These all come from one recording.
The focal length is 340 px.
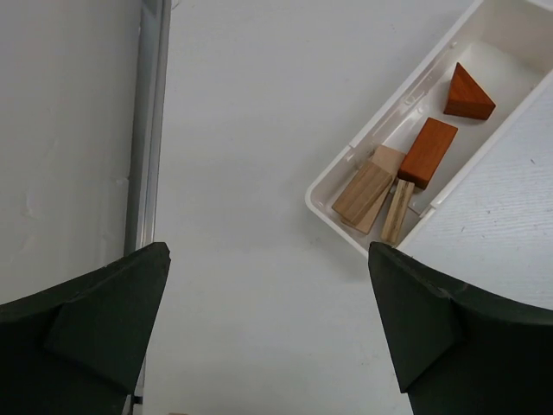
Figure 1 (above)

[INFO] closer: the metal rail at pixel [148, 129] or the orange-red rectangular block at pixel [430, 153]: the orange-red rectangular block
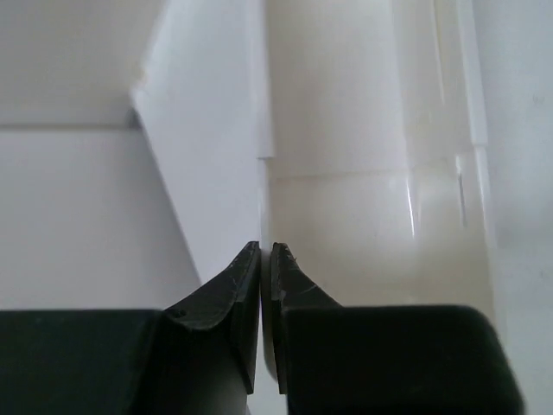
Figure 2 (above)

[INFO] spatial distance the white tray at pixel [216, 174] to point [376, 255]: 11 in
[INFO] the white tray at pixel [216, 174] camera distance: 16 in
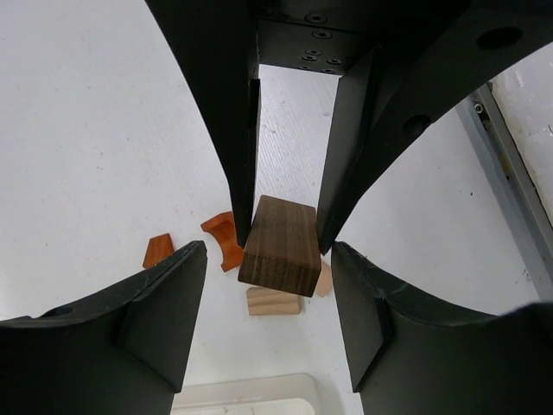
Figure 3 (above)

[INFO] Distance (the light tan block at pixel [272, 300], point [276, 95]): 9 in
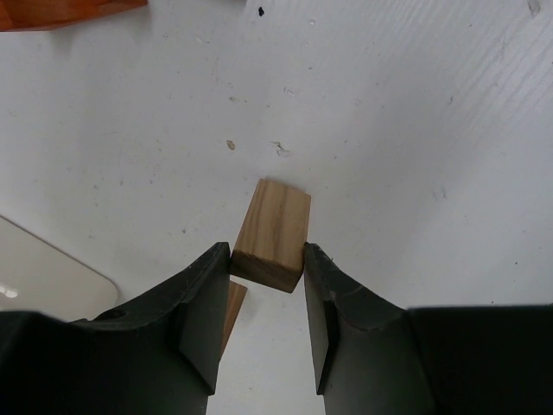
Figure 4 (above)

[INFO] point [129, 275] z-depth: 10 in
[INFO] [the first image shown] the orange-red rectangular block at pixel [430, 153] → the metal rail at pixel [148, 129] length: 14 in
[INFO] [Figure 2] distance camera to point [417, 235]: 6 in
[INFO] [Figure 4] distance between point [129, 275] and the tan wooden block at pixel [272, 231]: 6 in
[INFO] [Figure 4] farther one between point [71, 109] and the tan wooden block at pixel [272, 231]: point [71, 109]
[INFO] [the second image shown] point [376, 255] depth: 7 in
